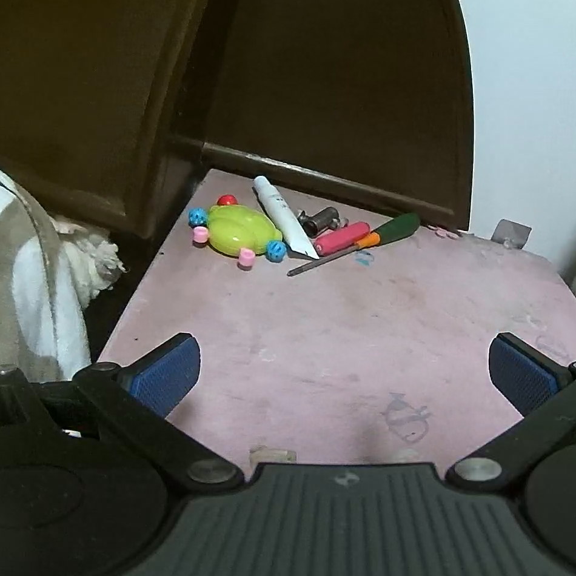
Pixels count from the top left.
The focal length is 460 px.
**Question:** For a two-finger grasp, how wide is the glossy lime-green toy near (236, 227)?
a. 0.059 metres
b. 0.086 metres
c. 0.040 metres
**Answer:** a

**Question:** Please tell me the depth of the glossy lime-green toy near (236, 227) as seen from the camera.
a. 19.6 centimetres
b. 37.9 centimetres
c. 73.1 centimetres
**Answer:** b

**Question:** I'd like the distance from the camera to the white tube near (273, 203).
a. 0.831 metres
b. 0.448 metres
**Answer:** b

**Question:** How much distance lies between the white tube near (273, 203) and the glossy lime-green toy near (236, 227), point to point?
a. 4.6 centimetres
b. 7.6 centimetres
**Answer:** b

